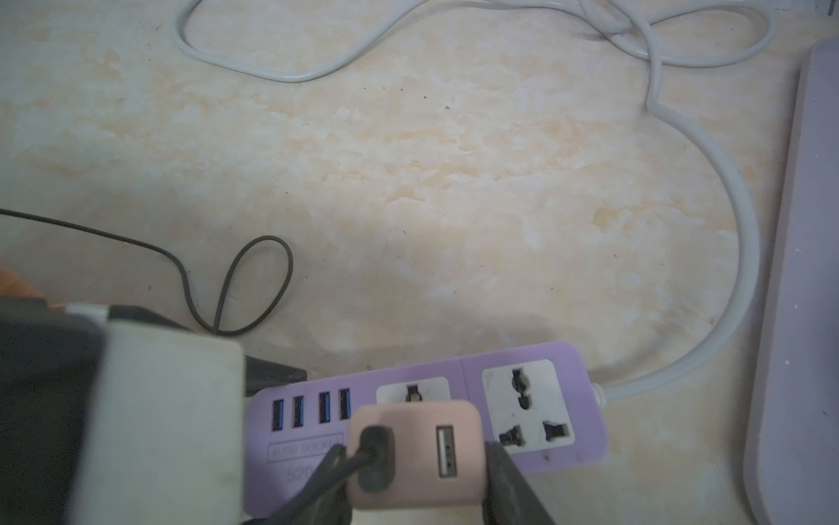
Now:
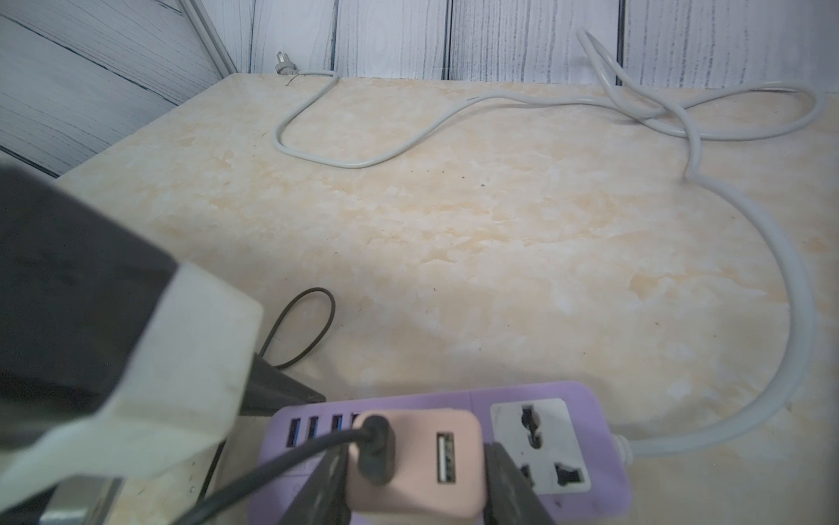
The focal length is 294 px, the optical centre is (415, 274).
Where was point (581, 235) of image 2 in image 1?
[550, 167]
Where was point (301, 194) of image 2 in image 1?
[228, 116]
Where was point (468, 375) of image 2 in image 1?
[444, 319]
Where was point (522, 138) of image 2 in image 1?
[488, 49]
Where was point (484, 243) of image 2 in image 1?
[453, 178]
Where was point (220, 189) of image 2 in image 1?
[110, 108]
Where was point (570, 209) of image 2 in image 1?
[539, 137]
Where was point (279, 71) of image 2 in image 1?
out of view
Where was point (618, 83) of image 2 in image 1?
out of view
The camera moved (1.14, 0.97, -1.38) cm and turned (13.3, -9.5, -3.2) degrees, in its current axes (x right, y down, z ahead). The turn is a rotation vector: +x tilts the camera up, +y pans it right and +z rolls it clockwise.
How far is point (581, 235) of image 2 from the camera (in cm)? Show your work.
In image 1: (550, 167)
Lens distortion: small
With the camera's turn undone = (550, 167) rotated by (-13.3, 9.5, 3.2) degrees = (609, 242)
Parallax in x = 609 − 581 = 28 px
Pixels from centre = 609 − 415 = 194 px
Depth = (focal length × move right − pixels from centre × move ahead) / parallax = (294 × 1.14 − 194 × (-1.38)) / 28 = (335.16 − (-267.72)) / 28 = 602.88 / 28 = 21.5 cm
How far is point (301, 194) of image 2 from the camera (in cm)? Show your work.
In image 1: (228, 116)
Lens distortion: small, but non-square pixels can throw off triangulation
Depth ≈ 29.5 cm
